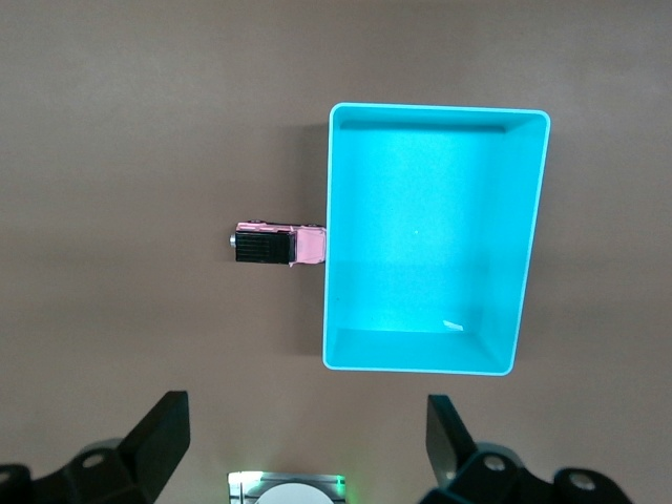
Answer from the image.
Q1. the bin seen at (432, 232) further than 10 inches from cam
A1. yes

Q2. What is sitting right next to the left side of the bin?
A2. A small toy truck

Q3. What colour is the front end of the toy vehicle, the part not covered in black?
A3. Pink

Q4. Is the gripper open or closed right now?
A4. Open

